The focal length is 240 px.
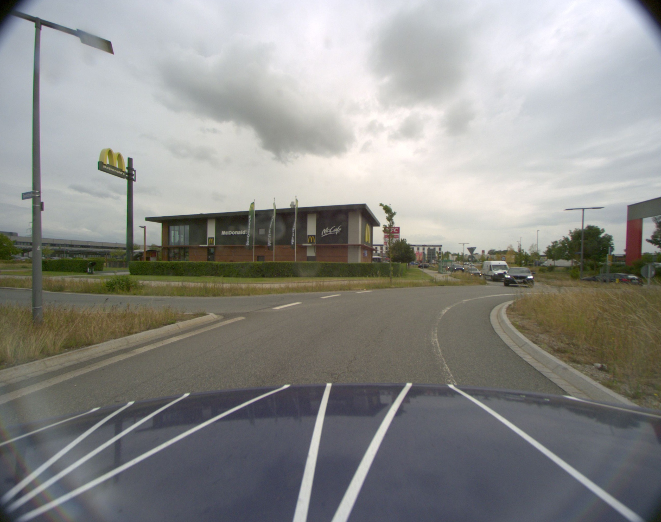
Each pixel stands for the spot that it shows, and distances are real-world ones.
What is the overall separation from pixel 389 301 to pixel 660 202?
2126 inches

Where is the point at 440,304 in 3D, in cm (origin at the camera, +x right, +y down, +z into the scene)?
(445, 178, 958)

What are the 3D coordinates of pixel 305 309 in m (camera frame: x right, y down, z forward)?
(-0.93, 1.77, 8.71)

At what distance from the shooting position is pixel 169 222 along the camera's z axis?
44.3m

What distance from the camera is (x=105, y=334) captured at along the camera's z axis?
16.4ft

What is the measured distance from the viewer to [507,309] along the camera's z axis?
8156mm

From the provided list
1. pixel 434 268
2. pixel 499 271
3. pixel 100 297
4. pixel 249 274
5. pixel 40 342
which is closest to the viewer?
pixel 40 342

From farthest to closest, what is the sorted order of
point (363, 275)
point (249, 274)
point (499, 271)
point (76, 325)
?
1. point (499, 271)
2. point (363, 275)
3. point (249, 274)
4. point (76, 325)

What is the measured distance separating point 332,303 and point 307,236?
2640 centimetres

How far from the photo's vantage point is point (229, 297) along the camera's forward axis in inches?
494

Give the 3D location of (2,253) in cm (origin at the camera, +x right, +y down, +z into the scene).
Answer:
(-2643, -61, 1897)

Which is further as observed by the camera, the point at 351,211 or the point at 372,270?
the point at 351,211

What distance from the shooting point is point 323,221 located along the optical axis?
1366 inches

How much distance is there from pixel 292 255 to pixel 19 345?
32267 millimetres

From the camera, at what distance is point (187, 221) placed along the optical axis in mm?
42890

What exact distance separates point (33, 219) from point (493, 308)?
13.5 meters

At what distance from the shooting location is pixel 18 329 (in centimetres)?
504

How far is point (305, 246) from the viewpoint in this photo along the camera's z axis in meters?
35.6

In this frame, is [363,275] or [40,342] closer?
[40,342]

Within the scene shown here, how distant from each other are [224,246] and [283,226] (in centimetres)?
1177

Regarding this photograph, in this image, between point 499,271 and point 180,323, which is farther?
point 499,271

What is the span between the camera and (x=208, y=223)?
136ft

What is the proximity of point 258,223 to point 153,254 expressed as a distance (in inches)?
1004
